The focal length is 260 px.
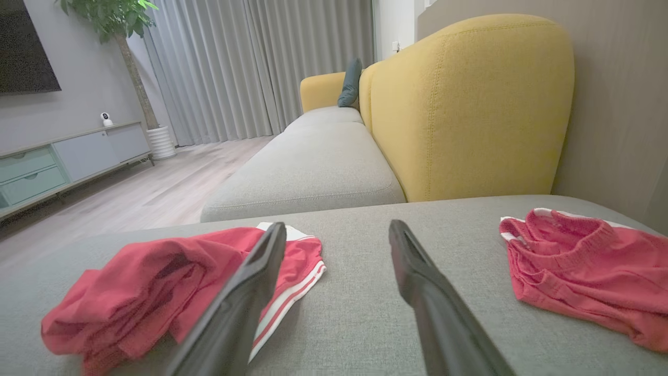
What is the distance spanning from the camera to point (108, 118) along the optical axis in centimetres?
268.8

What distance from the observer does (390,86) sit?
86.3 centimetres

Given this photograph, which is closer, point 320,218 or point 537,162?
point 320,218

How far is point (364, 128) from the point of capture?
137.6 cm

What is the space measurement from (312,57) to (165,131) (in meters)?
2.11

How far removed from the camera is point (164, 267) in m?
0.20

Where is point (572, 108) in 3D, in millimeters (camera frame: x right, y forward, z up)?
(490, 508, 208)

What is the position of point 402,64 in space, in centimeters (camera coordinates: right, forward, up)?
(18.5, 69.3, 39.4)

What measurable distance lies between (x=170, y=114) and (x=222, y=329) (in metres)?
4.61

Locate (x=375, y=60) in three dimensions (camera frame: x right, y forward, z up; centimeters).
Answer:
(51.9, 323.5, 188.3)

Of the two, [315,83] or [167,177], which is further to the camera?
[315,83]

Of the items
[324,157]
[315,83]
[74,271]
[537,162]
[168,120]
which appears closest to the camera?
[74,271]

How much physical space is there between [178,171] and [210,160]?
370 millimetres

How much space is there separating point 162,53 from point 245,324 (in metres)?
4.57

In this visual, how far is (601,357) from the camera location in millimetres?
185

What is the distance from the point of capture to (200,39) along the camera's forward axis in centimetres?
331.5

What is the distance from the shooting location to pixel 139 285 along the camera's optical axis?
0.18 metres

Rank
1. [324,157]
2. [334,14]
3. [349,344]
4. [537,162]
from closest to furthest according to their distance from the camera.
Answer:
[349,344] < [537,162] < [324,157] < [334,14]

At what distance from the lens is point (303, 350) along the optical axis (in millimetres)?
223

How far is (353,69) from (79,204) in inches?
99.02

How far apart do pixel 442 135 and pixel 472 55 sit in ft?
0.49

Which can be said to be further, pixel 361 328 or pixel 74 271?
pixel 74 271

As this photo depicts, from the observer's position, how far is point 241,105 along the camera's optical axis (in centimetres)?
366.9
